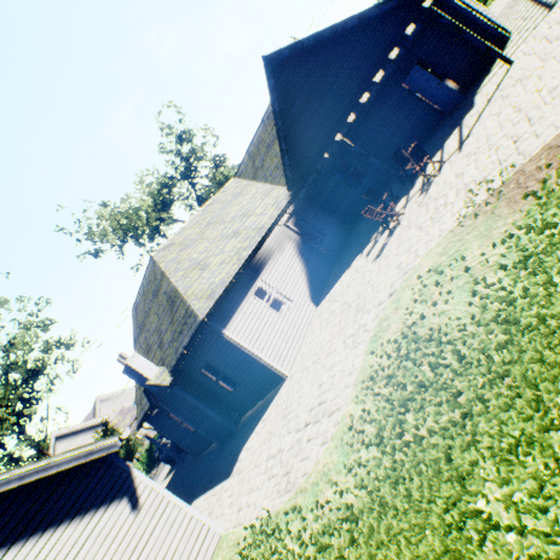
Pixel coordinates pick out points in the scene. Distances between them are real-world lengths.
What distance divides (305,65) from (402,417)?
50.9 ft

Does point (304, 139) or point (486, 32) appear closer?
point (486, 32)

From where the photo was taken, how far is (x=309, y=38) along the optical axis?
1517cm

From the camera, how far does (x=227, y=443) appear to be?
51.2ft

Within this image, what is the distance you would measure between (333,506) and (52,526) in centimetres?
636

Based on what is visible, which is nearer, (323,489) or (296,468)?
(323,489)

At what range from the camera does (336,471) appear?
21.6ft

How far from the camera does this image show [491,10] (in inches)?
861

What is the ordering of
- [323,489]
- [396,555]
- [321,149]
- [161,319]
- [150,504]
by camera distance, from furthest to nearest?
[321,149], [161,319], [150,504], [323,489], [396,555]

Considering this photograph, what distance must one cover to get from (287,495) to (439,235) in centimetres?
619

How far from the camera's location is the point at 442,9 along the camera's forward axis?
1368cm

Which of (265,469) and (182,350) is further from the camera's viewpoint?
(182,350)

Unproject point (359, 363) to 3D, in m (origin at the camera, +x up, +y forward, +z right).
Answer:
(-1.72, 8.39, 1.65)

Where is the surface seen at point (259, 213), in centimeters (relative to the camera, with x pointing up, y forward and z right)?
(337, 1902, -107)

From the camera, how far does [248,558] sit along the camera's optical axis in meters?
7.44

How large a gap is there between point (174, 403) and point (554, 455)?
1497 cm

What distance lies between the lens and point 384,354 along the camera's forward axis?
7.58 m

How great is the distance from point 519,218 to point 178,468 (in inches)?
959

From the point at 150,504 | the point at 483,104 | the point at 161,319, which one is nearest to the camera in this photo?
the point at 150,504

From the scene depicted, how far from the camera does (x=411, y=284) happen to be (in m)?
8.40

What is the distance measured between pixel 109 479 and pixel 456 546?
8.26 meters

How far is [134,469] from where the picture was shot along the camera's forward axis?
31.6 ft

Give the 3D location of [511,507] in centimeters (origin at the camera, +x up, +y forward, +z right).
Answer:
(-186, 344, 190)
